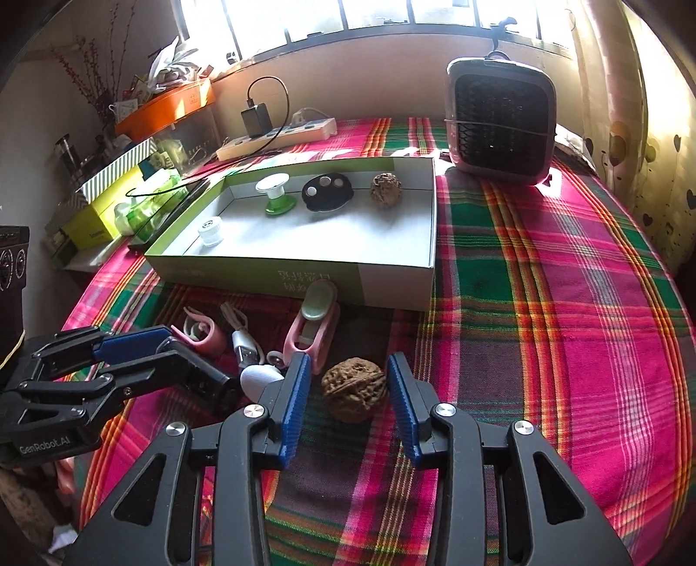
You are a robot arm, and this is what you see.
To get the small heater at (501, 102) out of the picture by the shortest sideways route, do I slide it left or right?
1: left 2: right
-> 2
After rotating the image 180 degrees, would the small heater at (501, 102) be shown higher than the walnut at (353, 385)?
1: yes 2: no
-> 2
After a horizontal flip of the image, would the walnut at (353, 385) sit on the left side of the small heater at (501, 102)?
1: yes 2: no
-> 2
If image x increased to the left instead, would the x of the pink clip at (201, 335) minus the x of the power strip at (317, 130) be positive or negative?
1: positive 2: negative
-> 1
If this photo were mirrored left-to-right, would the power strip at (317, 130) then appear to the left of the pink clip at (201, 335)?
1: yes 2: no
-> 1
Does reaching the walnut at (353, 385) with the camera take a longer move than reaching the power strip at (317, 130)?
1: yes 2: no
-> 2
